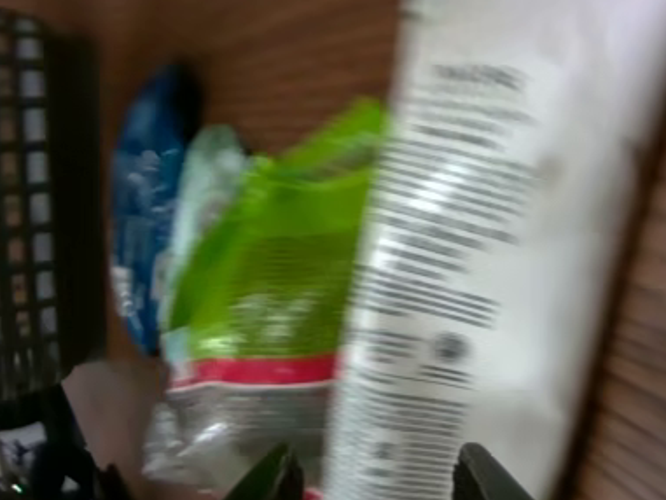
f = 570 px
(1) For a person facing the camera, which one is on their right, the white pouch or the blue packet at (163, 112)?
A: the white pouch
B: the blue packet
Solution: B
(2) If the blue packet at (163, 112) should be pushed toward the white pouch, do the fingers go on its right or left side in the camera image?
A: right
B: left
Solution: B
